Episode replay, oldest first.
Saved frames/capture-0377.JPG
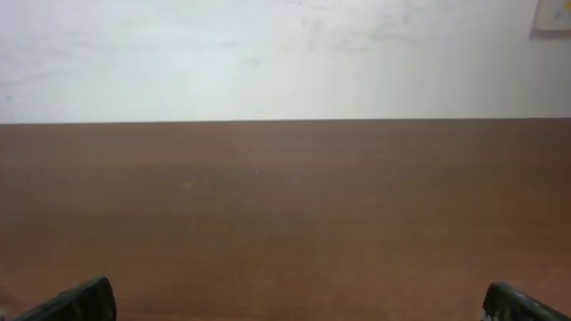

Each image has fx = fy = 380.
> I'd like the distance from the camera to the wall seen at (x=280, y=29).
Approx. 56.1 cm
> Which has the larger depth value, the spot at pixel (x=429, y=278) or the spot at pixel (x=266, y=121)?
The spot at pixel (x=266, y=121)
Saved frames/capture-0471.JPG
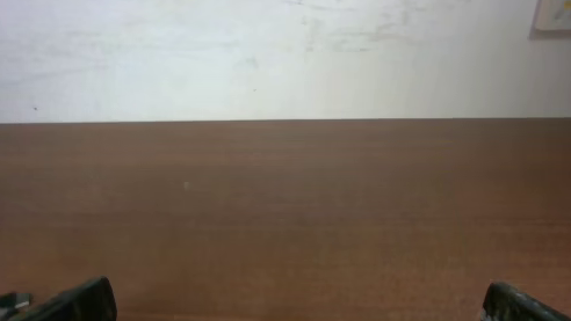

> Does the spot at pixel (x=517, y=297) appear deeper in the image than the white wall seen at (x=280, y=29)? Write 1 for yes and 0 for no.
0
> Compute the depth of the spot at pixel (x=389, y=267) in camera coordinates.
Approx. 33.1 cm
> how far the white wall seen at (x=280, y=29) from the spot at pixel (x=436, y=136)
Approx. 28.3 cm
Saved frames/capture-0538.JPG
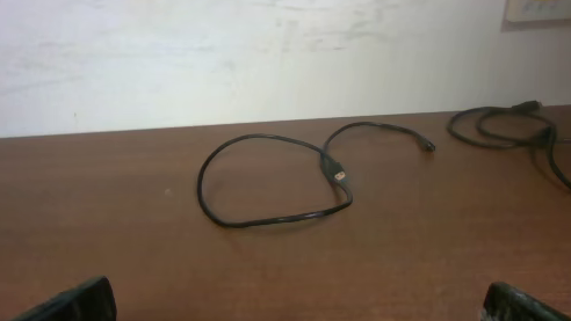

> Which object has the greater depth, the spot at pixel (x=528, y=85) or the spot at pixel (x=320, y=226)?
The spot at pixel (x=528, y=85)
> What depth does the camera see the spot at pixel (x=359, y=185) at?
Approx. 44.4 cm
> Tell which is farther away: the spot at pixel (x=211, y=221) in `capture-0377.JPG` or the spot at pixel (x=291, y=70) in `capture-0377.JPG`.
The spot at pixel (x=291, y=70) in `capture-0377.JPG`
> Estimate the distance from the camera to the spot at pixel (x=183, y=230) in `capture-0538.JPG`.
Approx. 39.6 cm
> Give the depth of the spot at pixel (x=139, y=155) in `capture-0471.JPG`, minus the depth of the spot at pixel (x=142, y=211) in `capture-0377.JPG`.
11.6 cm
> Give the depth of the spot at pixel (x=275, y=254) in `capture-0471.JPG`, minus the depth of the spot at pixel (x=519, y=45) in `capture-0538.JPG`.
-21.4 cm
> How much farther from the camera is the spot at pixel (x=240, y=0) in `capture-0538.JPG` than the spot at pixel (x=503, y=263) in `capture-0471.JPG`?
21.5 cm
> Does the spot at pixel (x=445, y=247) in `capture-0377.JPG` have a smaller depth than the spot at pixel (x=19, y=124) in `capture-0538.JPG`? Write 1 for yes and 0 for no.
1
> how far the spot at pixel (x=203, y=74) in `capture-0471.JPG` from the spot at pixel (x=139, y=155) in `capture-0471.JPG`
Approx. 16.2 cm
